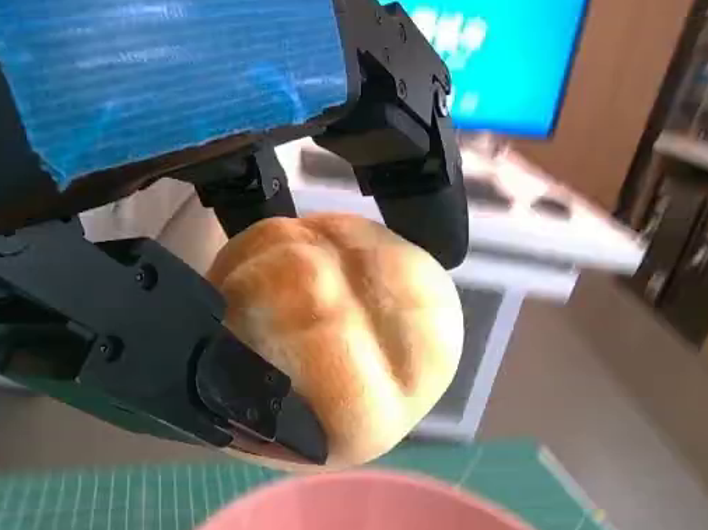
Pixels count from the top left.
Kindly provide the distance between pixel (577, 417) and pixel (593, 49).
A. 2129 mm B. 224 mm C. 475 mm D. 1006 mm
A.

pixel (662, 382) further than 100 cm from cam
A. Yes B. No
A.

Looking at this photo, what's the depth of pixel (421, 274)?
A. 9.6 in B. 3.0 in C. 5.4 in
C.

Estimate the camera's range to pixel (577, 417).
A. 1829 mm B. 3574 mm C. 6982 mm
A.

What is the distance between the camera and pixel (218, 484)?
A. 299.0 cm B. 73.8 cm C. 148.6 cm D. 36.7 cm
D.

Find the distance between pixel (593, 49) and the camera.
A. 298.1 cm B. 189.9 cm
A.

